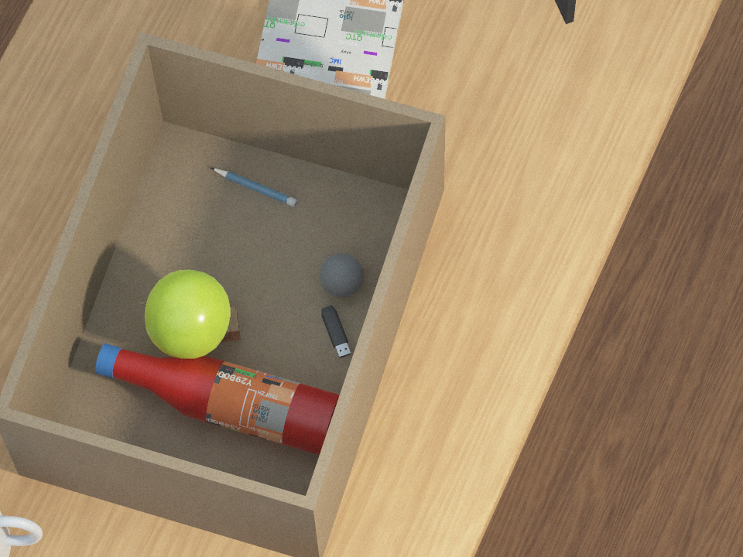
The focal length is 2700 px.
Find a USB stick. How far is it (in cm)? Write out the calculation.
Location: (335, 331)
Opposite edges: (326, 307), (345, 355)
Apparent span = sqrt((345 - 326)^2 + (355 - 307)^2) = 52 px
True span: about 5.2 cm
Depth = focal length * true span / apparent span = 2700 * 5.2 / 52 = 270.0 cm
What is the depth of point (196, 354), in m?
2.515
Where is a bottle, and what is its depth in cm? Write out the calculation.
Location: (229, 395)
Opposite edges: (97, 357), (329, 424)
Apparent span = sqrt((329 - 97)^2 + (424 - 357)^2) = 241 px
True span: about 23.2 cm
Depth = focal length * true span / apparent span = 2700 * 23.2 / 241 = 259.9 cm
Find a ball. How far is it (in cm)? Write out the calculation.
Location: (341, 275)
Opposite edges: (320, 275), (363, 275)
Apparent span = 363 - 320 = 43 px
True span: about 4.2 cm
Depth = focal length * true span / apparent span = 2700 * 4.2 / 43 = 263.7 cm
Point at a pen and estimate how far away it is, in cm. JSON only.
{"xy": [257, 187], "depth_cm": 265.0}
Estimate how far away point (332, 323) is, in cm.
259.5
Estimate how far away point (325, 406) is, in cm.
250.8
